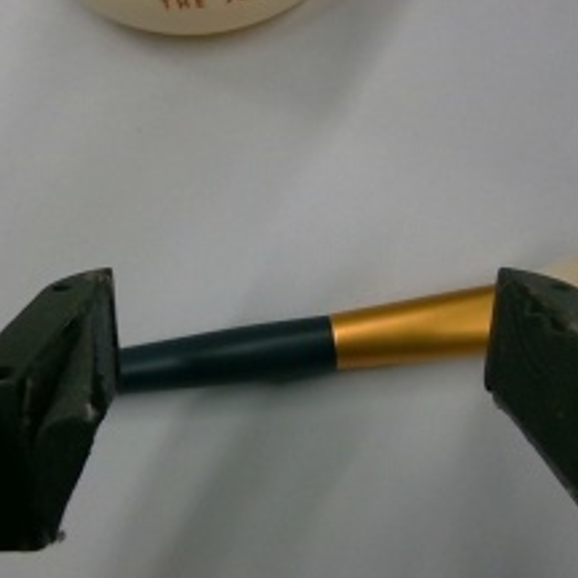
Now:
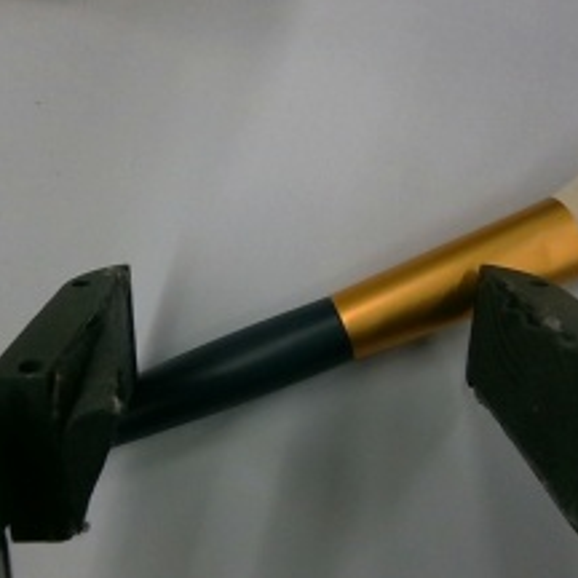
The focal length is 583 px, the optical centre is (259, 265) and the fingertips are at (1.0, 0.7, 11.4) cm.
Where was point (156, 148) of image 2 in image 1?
[217, 185]
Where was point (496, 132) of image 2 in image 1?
[491, 219]
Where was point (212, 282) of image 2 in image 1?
[240, 291]
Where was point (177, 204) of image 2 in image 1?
[223, 230]
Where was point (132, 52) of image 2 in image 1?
[218, 107]
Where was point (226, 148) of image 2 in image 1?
[272, 193]
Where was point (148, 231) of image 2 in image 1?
[195, 247]
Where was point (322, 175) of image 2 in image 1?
[344, 225]
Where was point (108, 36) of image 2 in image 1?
[203, 92]
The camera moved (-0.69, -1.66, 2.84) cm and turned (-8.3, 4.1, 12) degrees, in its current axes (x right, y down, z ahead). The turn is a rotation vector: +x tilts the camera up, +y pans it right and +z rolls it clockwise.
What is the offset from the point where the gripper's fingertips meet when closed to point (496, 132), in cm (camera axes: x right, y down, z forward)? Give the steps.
In image 1: (491, 219)
Lens distortion: small
Without the rotation = (491, 219) rotated by (8.3, -4.1, -12) degrees = (426, 92)
Shift in x = 426 - 496 = -70 px
Pixels from centre = 426 - 259 = 167 px
Depth = (focal length × move right - pixels from centre × move ahead) / shift = (583 × (-0.69) - 167 × 2.84) / (-70) = (-402.27 - 474.28) / (-70) = -876.55 / (-70) = 12.5 cm
Right of the camera = (x - centre x) × depth / focal length = (496 - 259) × 12.5 / 583 = 5.1 cm
Down from the camera = (y - centre y) × depth / focal length = (132 - 265) × 12.5 / 583 = -2.9 cm
Offset = (right, down, depth) - fingertips = (5.1, -2.9, 12.5) - (1.0, 0.7, 11.4) = (4.1, -3.6, 1.1) cm
Would closing now pinch that exact spot? no
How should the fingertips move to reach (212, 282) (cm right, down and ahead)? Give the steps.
In image 1: (240, 291)
Lens distortion: small
Without the rotation = (240, 291) rotated by (8.3, -4.1, -12) degrees = (195, 215)
Shift in y = 215 - 282 = -67 px
Pixels from centre = 215 - 265 = -50 px
Depth = (focal length × move down - pixels from centre × move ahead) / shift = (583 × (-1.66) - (-50) × 2.84) / (-67) = (-967.78 - (-142)) / (-67) = -825.78 / (-67) = 12.3 cm
Right of the camera = (x - centre x) × depth / focal length = (212 - 259) × 12.3 / 583 = -1.0 cm
Down from the camera = (y - centre y) × depth / focal length = (282 - 265) × 12.3 / 583 = 0.4 cm
Offset = (right, down, depth) - fingertips = (-1.0, 0.4, 12.3) - (1.0, 0.7, 11.4) = (-2.0, -0.3, 0.9) cm
Would closing now pinch that exact spot? maybe
